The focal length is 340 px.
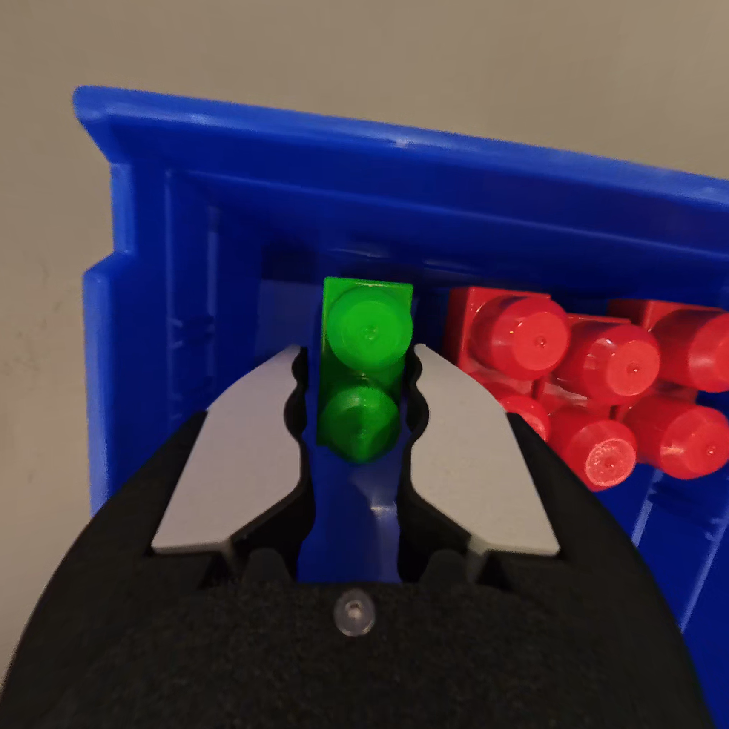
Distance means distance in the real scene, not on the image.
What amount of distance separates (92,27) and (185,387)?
170mm

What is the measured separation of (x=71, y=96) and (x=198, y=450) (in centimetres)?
18.6

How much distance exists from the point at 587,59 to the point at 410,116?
8.6 centimetres

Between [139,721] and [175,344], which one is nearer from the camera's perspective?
[139,721]

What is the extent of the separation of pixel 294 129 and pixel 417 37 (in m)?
0.140

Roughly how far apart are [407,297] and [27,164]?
191mm

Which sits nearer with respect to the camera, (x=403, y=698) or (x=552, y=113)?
(x=403, y=698)

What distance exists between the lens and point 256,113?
0.070 metres

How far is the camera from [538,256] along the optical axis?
0.423 ft

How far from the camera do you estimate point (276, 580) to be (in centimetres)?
5.4

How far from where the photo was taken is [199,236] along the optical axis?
0.111 meters

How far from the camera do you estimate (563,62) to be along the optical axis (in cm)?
16.6

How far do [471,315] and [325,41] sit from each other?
14.5 cm

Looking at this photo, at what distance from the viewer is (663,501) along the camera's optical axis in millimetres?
145

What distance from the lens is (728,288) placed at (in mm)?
129

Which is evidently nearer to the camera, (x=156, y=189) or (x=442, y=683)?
(x=442, y=683)

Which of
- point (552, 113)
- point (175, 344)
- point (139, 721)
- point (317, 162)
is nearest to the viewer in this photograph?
point (139, 721)

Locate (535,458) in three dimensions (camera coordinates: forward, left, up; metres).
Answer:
(0.079, -0.039, -0.022)

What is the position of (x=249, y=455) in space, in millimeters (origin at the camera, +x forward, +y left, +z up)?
(78, 27, -21)

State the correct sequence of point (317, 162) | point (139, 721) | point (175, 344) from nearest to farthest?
point (139, 721), point (317, 162), point (175, 344)

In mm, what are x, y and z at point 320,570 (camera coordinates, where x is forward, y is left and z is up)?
(208, 28, -128)

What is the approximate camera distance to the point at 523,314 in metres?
0.107

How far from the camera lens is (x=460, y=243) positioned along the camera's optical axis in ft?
0.414
